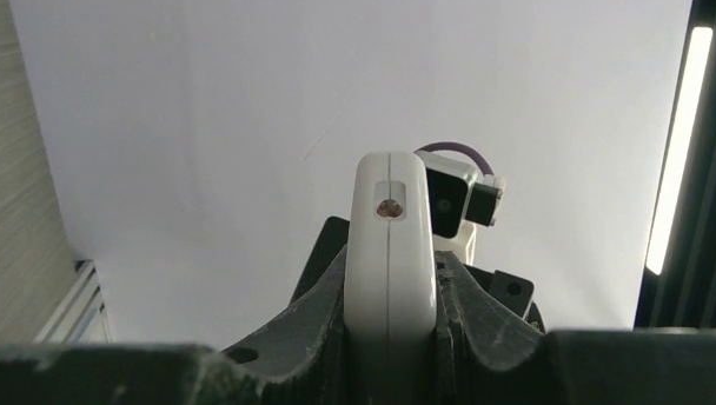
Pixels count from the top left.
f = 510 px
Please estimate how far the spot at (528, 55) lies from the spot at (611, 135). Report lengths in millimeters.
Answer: 212 millimeters
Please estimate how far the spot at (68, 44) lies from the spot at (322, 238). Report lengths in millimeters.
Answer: 536 millimeters
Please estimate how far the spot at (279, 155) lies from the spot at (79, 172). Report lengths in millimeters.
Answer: 260 millimeters
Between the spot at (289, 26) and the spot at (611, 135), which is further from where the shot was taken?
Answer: The spot at (611, 135)
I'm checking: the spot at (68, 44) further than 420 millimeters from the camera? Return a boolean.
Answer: True
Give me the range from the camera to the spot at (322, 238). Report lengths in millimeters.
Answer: 287 millimeters
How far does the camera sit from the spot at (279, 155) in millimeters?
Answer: 742 millimeters
